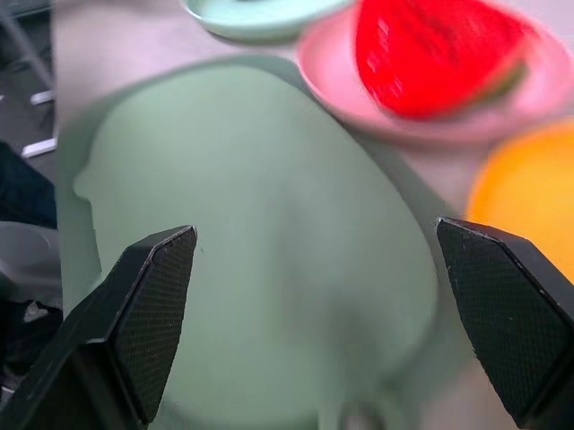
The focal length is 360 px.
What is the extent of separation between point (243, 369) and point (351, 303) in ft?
0.184

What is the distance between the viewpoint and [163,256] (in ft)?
0.247

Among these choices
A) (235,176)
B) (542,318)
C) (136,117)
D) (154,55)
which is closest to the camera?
(542,318)

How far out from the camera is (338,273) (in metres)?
0.174

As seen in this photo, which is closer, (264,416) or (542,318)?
(542,318)

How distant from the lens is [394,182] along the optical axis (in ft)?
0.678

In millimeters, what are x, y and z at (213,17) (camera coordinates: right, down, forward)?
(-75, -213, 380)

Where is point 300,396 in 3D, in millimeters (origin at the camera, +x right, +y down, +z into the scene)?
(7, 73, 141)

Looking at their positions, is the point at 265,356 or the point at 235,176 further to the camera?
the point at 235,176

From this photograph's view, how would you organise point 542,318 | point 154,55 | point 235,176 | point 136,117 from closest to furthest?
point 542,318, point 235,176, point 136,117, point 154,55

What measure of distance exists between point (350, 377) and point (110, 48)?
393 millimetres

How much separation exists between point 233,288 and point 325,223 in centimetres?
6.0

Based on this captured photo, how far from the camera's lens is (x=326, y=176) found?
0.216 m

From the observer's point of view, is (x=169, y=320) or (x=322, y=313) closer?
(x=169, y=320)

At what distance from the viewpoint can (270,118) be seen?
0.256 metres

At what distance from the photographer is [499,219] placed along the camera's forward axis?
0.172 m

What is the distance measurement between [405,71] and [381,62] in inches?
0.94

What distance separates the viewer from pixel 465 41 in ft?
0.619

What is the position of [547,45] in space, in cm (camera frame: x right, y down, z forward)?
(19.3, -12.4, 25.5)

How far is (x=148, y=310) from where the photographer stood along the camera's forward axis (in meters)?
0.067

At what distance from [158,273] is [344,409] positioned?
10.2 cm

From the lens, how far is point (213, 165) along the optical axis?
234mm

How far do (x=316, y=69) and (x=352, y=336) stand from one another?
0.208 metres
